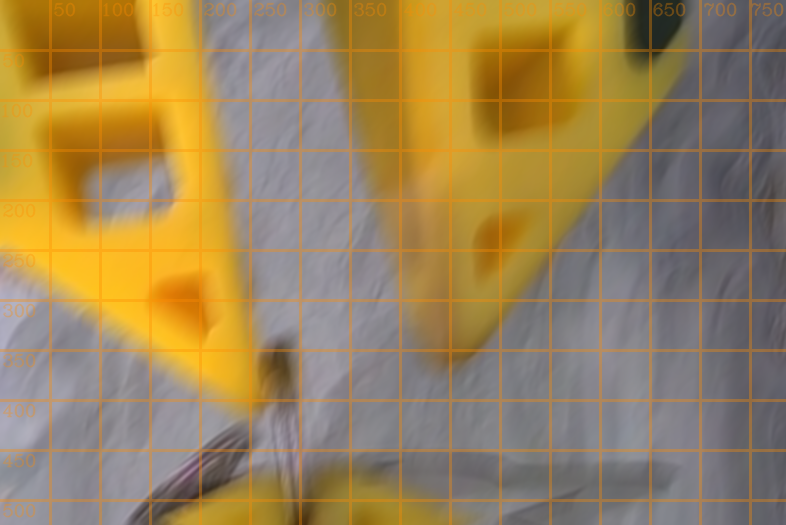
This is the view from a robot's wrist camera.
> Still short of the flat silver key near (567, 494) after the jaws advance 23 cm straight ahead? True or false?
false
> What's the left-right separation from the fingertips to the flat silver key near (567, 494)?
right: 7.9 cm
